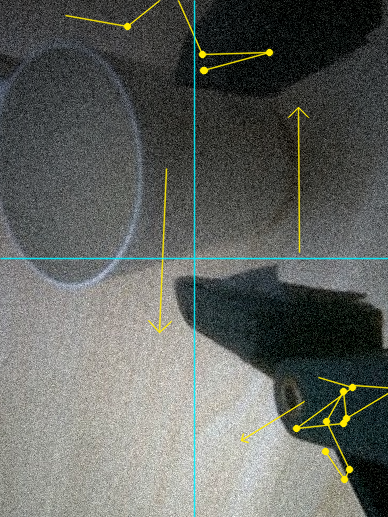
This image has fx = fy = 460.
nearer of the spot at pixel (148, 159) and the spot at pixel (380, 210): spot at pixel (148, 159)
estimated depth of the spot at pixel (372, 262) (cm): 18.4
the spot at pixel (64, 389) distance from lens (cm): 33.4
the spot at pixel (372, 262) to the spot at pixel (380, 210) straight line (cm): 2.1
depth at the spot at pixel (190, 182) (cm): 13.9
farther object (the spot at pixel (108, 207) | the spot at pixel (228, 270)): spot at pixel (228, 270)
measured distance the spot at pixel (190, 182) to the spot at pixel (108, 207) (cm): 6.2
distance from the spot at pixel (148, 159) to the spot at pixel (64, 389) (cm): 25.7
